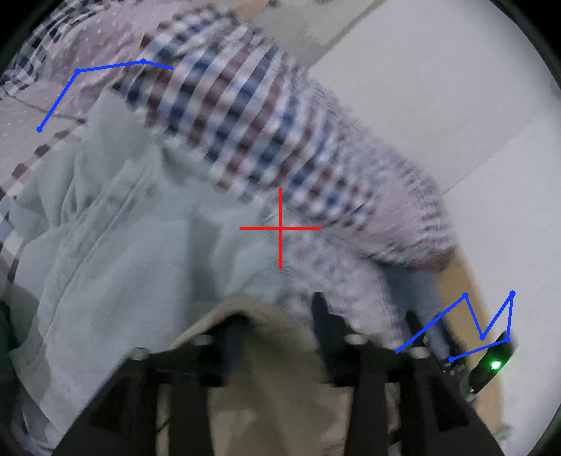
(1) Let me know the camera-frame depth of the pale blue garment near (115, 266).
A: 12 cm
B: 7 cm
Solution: A: 12 cm
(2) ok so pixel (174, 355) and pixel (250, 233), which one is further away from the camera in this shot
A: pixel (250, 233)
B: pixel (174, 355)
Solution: A: pixel (250, 233)
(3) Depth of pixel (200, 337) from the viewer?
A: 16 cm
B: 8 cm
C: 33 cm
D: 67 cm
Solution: B: 8 cm
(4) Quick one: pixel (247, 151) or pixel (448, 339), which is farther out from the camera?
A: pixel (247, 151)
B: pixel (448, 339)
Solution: A: pixel (247, 151)
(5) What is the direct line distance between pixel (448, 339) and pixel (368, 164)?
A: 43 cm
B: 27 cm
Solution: A: 43 cm
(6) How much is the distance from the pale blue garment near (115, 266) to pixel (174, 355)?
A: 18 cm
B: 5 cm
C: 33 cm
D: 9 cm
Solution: D: 9 cm
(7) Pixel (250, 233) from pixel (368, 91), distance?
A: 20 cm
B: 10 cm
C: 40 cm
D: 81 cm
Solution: D: 81 cm
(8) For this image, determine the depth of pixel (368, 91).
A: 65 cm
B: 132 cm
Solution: A: 65 cm
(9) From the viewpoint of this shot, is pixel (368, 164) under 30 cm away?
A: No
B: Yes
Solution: A: No
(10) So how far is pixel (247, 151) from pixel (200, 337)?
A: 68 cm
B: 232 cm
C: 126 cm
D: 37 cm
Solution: D: 37 cm
